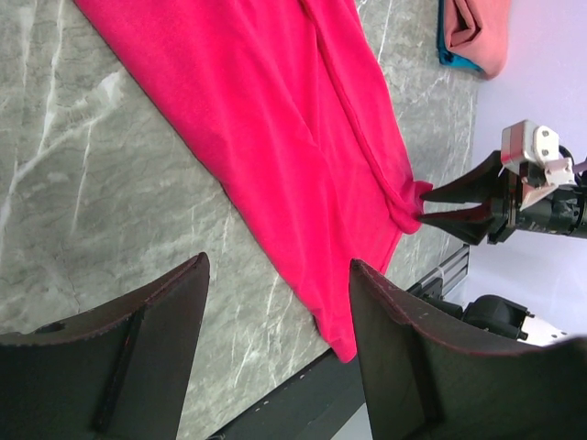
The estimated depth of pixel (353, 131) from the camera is 37.5 cm.
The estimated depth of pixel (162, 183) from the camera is 22.5 cm.
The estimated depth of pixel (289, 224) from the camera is 30.5 cm.
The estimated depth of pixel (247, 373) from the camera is 31.0 cm.
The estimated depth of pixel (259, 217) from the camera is 28.3 cm.
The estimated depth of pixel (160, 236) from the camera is 22.9 cm.
